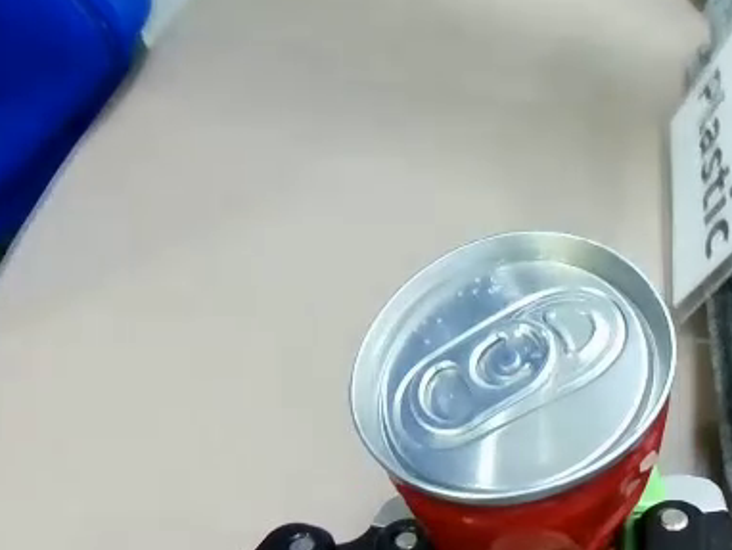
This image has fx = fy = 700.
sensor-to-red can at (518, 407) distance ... 95mm
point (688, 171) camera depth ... 279mm
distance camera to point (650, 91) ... 345mm
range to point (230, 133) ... 339mm
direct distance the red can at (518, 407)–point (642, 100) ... 297mm
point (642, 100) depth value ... 340mm
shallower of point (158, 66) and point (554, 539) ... point (554, 539)
